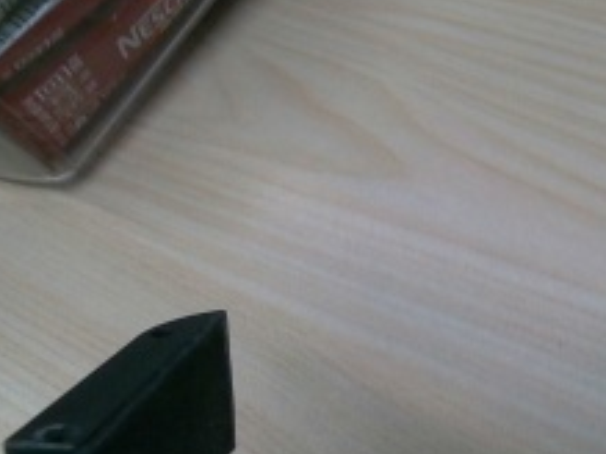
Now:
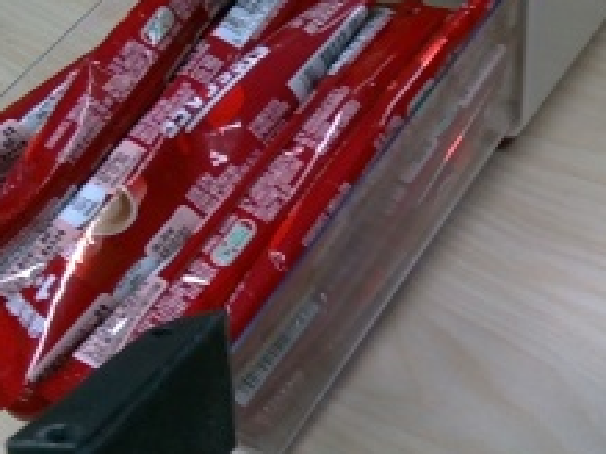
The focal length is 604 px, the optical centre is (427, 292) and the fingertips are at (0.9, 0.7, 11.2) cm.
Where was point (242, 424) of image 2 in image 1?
[11, 109]
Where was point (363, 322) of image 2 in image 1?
[166, 37]
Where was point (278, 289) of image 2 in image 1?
out of view
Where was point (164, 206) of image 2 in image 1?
out of view
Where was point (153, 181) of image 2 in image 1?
out of view
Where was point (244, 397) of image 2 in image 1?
out of view
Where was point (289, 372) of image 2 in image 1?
[62, 50]
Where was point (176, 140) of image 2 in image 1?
out of view
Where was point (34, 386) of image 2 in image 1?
out of view
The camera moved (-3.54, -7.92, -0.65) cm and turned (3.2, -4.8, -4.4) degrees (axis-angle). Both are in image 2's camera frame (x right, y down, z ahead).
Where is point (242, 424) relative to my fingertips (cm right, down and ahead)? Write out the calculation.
In image 1: (11, 109)
Lens distortion: small
With the camera's turn undone = (11, 109) rotated by (-3.2, 4.8, 4.4) degrees = (100, 126)
Parallax in y = 126 - 424 = -298 px
Pixels from centre = 126 - 292 = -166 px
Depth = (focal length * move down - pixels from centre * move ahead) / parallax = (604 * (-7.92) - (-166) * (-0.65)) / (-298) = (-4783.68 - 107.9) / (-298) = -4891.58 / (-298) = 16.4 cm
Right of the camera = (x - centre x) * depth / focal length = (242 - 427) * 16.4 / 604 = -5.0 cm
Down from the camera = (y - centre y) * depth / focal length = (424 - 292) * 16.4 / 604 = 3.6 cm
Offset = (right, down, depth) - fingertips = (-5.0, 3.6, 16.4) - (0.9, 0.7, 11.2) = (-5.9, 2.9, 5.2) cm
Would the fingertips close on that exact spot? no
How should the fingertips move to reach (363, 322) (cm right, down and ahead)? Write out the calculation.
In image 1: (166, 37)
Lens distortion: small
With the camera's turn undone = (166, 37) rotated by (-3.2, 4.8, 4.4) degrees = (247, 67)
Parallax in y = 67 - 322 = -255 px
Pixels from centre = 67 - 292 = -225 px
Depth = (focal length * move down - pixels from centre * move ahead) / parallax = (604 * (-7.92) - (-225) * (-0.65)) / (-255) = (-4783.68 - 146.25) / (-255) = -4929.93 / (-255) = 19.3 cm
Right of the camera = (x - centre x) * depth / focal length = (363 - 427) * 19.3 / 604 = -2.0 cm
Down from the camera = (y - centre y) * depth / focal length = (322 - 292) * 19.3 / 604 = 1.0 cm
Offset = (right, down, depth) - fingertips = (-2.0, 1.0, 19.3) - (0.9, 0.7, 11.2) = (-2.9, 0.3, 8.1) cm
Would the fingertips close on that exact spot? no
